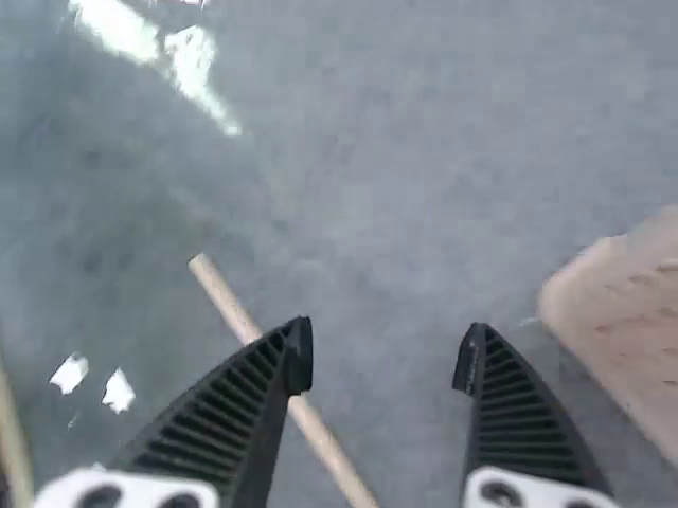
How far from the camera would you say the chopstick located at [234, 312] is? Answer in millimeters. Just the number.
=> 248
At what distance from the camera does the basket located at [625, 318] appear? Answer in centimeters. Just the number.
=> 20.8
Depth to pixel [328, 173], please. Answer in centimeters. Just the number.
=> 27.3
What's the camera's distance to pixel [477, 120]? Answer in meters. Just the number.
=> 0.285
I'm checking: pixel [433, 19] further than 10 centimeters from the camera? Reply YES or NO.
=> YES
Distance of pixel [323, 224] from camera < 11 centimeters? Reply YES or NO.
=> NO
